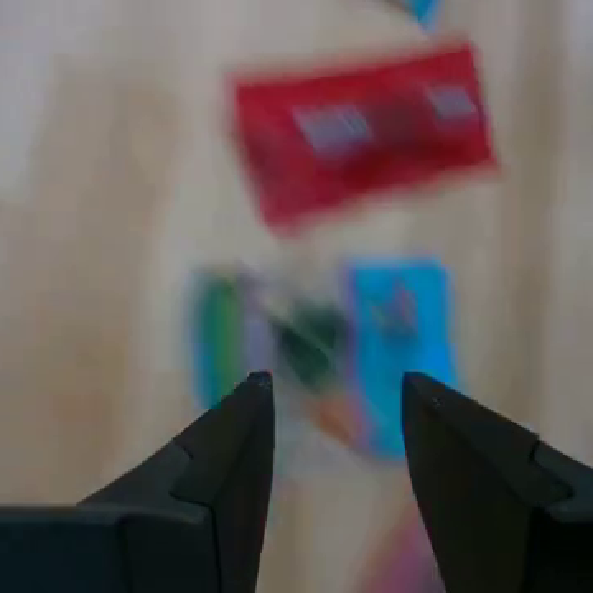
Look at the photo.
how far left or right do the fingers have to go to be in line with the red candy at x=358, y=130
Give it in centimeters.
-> 1.4 cm to the right.
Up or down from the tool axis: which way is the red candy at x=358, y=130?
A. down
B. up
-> B. up
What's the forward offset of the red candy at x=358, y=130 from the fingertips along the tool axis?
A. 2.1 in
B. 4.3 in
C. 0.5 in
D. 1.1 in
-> B. 4.3 in
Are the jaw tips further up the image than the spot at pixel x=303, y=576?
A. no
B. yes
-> B. yes
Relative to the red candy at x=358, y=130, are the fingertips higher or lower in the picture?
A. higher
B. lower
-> B. lower
